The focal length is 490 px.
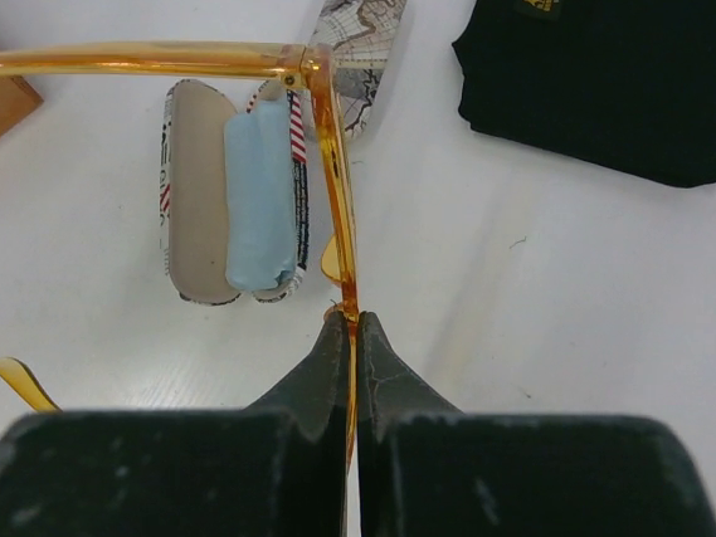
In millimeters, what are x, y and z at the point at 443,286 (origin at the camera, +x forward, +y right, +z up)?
(355, 62, -13)

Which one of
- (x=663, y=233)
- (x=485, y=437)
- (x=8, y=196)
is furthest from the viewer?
(x=663, y=233)

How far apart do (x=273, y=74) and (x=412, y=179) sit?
278 millimetres

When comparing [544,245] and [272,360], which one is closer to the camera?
[272,360]

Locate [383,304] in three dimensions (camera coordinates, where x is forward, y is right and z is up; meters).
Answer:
(0.349, 0.018, -0.026)

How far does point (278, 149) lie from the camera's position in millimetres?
331

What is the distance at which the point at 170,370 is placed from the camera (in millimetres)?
329

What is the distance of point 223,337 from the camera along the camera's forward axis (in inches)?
13.25

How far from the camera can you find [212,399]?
0.33 m

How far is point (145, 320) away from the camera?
33.6 centimetres

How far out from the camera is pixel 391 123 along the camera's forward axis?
385 mm

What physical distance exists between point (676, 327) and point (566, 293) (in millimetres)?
85

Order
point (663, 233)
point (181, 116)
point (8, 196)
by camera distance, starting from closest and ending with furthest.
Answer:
point (181, 116), point (8, 196), point (663, 233)

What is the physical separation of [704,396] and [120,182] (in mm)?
449

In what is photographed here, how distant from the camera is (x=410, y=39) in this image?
0.41 m

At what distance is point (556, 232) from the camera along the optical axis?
37.0 cm

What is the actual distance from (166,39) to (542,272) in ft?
1.14

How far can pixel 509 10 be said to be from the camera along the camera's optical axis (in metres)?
0.40

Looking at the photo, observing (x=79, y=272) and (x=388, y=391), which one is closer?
(x=388, y=391)

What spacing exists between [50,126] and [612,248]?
0.43 metres

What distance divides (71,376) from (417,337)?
234mm

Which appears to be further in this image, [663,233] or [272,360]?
[663,233]

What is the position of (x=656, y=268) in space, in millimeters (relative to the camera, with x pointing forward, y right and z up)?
(368, 226, 0)
